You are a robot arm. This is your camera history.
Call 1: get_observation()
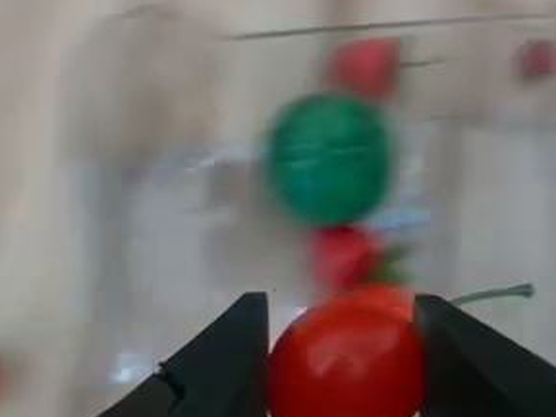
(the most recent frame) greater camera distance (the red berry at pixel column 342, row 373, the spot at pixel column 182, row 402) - the red berry at pixel column 342, row 373
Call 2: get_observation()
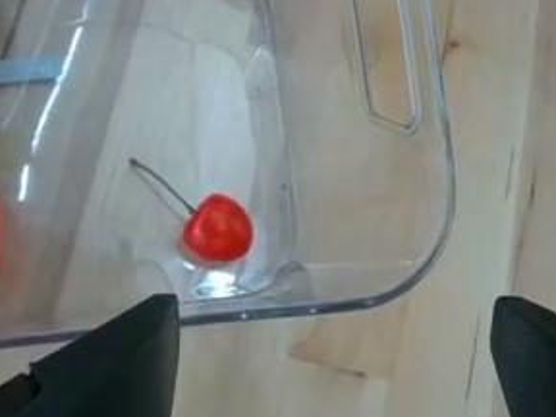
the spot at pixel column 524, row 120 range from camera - 29 centimetres
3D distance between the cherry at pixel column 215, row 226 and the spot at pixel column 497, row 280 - 13 centimetres
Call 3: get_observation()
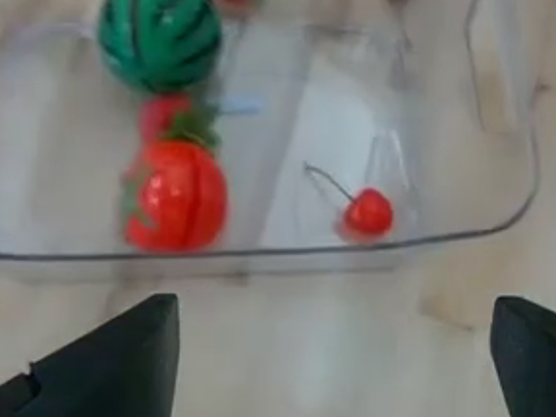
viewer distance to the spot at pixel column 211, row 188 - 28 centimetres
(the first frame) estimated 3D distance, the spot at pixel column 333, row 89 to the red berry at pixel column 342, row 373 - 26 centimetres
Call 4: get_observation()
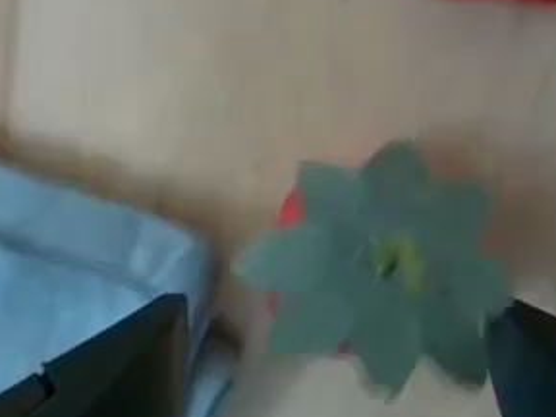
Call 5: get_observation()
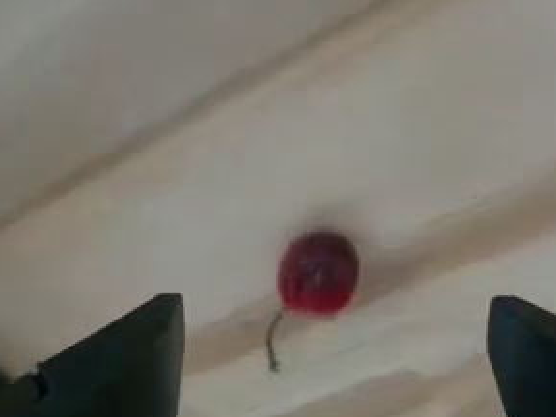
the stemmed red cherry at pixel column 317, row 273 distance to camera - 15 centimetres
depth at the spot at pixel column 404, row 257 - 16 centimetres
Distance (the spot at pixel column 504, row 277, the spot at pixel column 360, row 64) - 7 centimetres
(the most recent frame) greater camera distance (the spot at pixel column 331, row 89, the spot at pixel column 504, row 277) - the spot at pixel column 504, row 277
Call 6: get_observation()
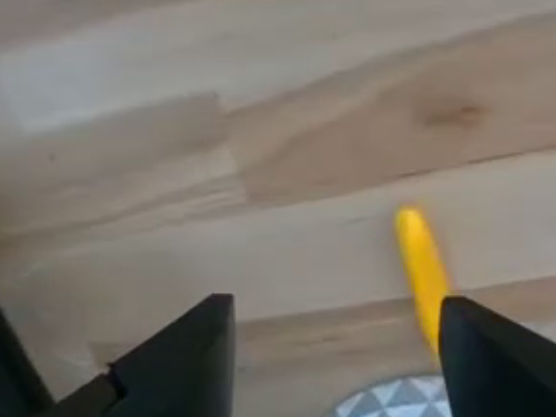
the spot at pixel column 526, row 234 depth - 20 centimetres
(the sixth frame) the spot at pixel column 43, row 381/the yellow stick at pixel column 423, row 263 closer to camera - the yellow stick at pixel column 423, row 263
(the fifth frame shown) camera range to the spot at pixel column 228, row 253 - 16 centimetres
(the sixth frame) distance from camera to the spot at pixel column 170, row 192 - 21 centimetres
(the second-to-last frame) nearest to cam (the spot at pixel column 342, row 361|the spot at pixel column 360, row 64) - the spot at pixel column 360, row 64
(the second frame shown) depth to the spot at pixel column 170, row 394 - 10 centimetres
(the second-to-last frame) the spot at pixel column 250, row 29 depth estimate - 13 centimetres
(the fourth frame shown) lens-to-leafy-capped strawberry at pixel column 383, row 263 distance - 9 centimetres
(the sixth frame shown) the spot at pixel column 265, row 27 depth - 18 centimetres
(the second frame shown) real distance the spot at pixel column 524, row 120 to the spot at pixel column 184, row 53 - 16 centimetres
